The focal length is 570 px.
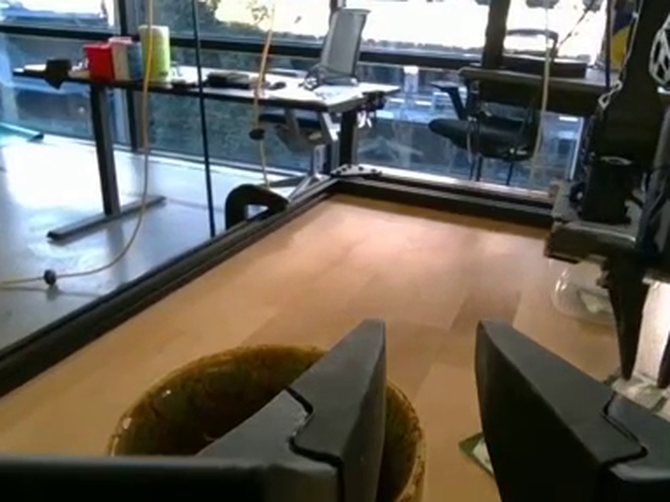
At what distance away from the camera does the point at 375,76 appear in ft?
8.332

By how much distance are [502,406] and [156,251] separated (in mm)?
2356

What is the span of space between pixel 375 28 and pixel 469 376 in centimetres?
234.9

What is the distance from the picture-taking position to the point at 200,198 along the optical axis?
291.0 centimetres

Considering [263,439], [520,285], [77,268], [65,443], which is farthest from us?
[77,268]

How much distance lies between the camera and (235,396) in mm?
218

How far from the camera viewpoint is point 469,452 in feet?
1.093

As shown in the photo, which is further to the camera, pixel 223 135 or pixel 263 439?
pixel 223 135

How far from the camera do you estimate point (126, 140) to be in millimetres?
3288

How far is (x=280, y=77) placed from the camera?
1.885 metres

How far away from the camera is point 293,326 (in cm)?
45.8

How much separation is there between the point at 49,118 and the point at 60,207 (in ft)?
3.717

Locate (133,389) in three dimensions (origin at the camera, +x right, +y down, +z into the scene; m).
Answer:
(-0.131, 0.090, 0.377)

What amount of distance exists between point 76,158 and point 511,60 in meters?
3.084

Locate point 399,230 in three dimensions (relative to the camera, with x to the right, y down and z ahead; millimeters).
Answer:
(76, -25, 658)

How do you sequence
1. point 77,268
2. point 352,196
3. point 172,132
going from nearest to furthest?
point 352,196
point 77,268
point 172,132

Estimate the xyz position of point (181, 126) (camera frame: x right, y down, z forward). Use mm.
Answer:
(-849, -690, 3179)

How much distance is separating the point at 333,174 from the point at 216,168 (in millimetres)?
2350

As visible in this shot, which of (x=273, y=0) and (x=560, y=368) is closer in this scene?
(x=560, y=368)

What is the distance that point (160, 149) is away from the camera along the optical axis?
3.301 m

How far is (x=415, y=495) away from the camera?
161 mm

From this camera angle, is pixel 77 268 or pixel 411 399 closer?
pixel 411 399

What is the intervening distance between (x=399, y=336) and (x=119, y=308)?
222 millimetres
